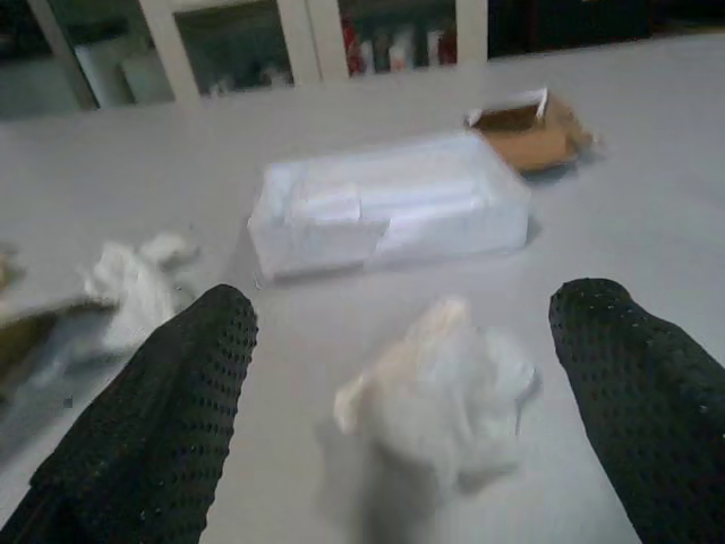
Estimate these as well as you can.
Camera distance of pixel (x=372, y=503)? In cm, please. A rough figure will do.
about 14 centimetres
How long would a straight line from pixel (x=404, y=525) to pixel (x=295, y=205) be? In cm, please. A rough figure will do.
about 16 centimetres
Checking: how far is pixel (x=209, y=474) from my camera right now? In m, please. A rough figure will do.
about 0.07 metres
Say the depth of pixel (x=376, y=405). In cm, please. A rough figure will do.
about 16 centimetres
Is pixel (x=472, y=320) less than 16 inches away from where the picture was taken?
yes
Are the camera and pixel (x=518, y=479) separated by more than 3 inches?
yes
